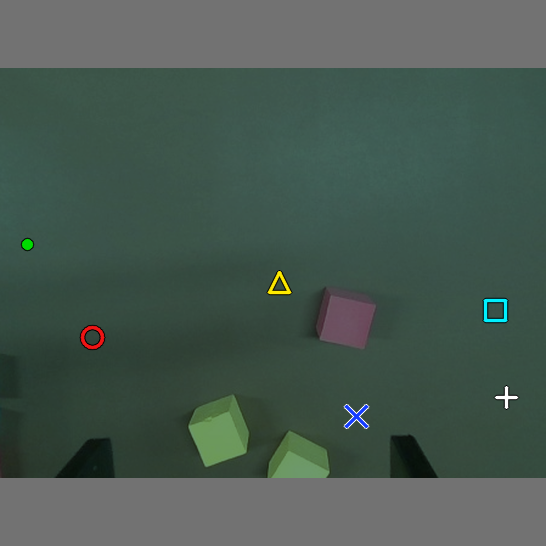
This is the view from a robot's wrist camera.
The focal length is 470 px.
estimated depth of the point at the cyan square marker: 643 millimeters
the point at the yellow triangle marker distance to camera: 645 millimeters
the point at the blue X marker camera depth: 672 millimeters
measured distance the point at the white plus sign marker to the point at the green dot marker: 705 millimeters
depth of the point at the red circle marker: 665 millimeters
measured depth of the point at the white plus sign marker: 662 millimeters
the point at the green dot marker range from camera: 648 millimeters
